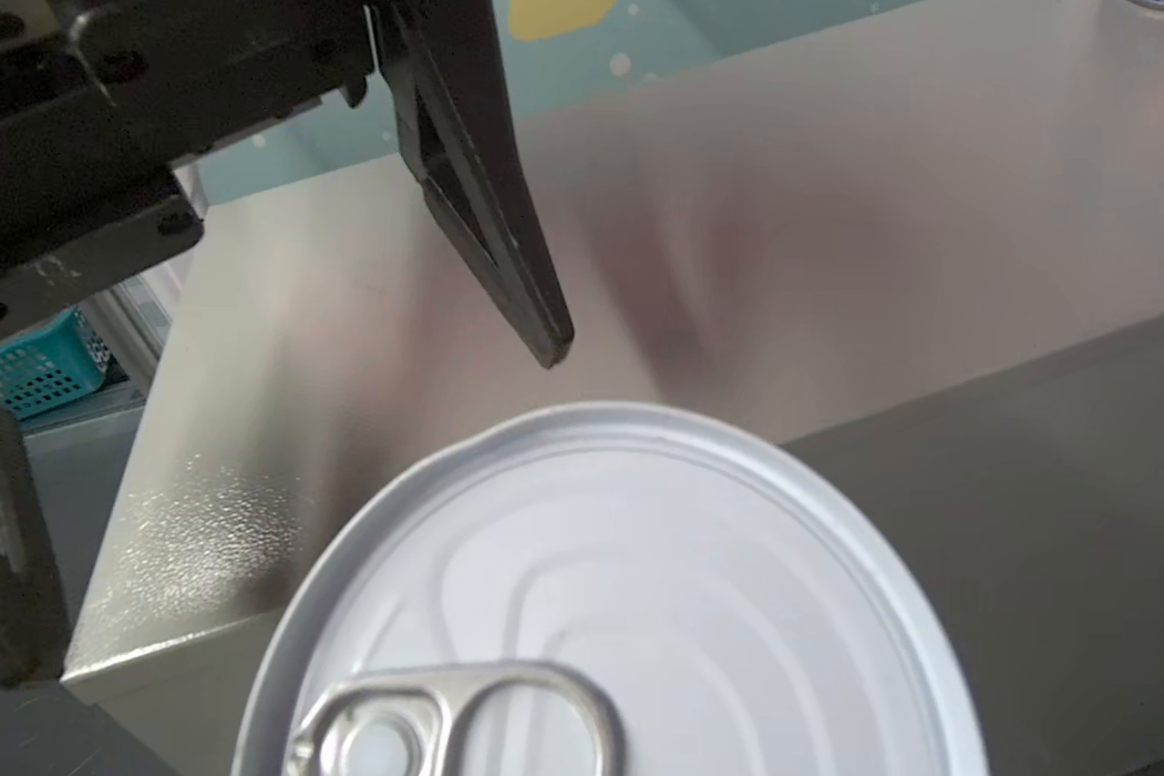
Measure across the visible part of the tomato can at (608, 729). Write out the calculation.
Physical size: about 7.4 cm
Endpoints: (241, 729), (978, 729)
Size in the image = 978 - 241 = 737 px
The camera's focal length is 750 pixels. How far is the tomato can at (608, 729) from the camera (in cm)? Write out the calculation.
Depth = focal length * physical size / size in the image = 750 * 7.4 / 737 = 7.5 cm
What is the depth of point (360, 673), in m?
0.079
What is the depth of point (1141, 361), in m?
0.193
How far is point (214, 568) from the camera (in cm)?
17.4
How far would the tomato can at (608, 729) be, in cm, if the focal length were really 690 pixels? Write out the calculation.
Depth = focal length * physical size / size in the image = 690 * 7.4 / 737 = 6.9 cm
